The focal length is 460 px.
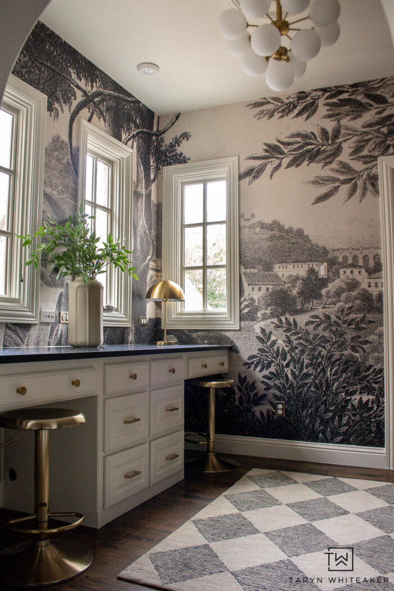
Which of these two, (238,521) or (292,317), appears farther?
(292,317)

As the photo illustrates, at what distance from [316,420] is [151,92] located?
9.24 feet

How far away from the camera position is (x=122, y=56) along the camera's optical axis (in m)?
3.14

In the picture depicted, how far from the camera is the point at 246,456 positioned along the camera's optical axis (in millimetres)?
3475

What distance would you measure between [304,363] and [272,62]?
2.03m

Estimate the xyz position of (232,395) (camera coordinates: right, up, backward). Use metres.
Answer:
(0.28, -0.79, -3.62)

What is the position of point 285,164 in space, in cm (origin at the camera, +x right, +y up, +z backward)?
(69, 102, -360)

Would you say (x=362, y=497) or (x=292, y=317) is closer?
(x=362, y=497)

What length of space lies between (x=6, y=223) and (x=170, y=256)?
1.68 m

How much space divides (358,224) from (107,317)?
6.33 ft

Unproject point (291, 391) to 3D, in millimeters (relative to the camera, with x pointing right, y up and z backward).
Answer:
(708, -717, -3436)

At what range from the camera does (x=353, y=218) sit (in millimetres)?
3359

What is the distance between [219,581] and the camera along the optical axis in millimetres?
1639

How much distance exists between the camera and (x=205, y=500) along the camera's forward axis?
251 cm

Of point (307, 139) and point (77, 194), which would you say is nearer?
point (77, 194)

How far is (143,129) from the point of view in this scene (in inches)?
152

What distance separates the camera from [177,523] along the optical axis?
7.13ft

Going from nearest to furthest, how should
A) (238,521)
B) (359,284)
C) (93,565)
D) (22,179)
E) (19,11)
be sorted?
(19,11), (93,565), (238,521), (22,179), (359,284)

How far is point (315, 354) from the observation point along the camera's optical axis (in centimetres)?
339

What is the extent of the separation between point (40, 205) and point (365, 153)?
2.30 metres

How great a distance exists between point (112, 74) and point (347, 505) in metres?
3.20

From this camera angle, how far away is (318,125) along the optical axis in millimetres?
3512

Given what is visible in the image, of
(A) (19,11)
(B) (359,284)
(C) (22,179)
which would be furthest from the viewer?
(B) (359,284)
